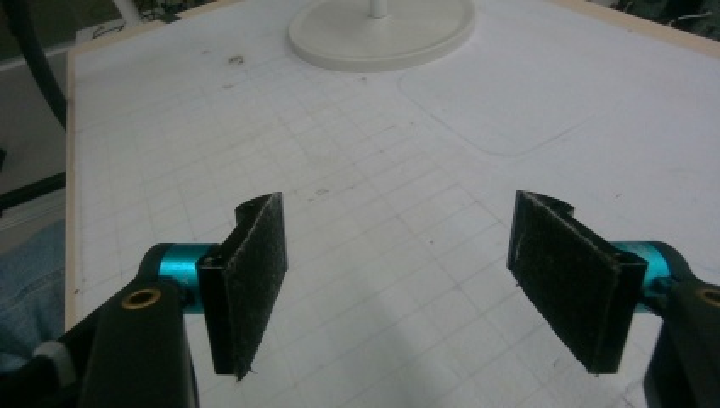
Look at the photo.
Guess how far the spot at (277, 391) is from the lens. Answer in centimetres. 17.1 cm.
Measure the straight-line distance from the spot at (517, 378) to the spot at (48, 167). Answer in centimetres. 177.2 cm.
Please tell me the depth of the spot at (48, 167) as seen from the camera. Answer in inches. 54.9 in.
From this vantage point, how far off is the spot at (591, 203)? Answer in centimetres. 22.1 cm.
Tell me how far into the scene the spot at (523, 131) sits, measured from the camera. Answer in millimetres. 271 mm.
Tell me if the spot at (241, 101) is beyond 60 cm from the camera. No.
